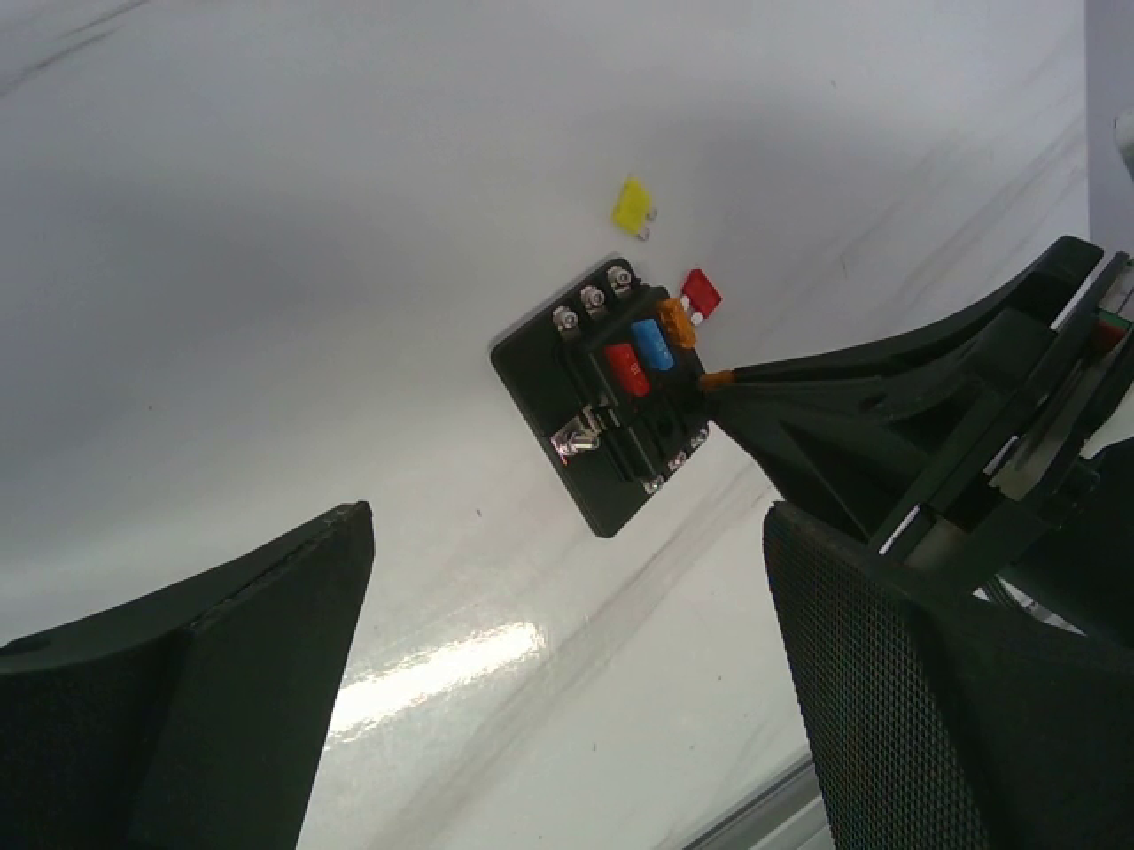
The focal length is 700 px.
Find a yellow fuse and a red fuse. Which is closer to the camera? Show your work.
Yellow fuse: pixel (635, 208), depth ≈ 27.2 cm
Red fuse: pixel (621, 355), depth ≈ 24.4 cm
Comparison: 24.4 < 27.2
Answer: red fuse
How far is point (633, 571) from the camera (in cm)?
27.7
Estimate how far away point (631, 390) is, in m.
0.245
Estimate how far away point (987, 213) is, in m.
0.451
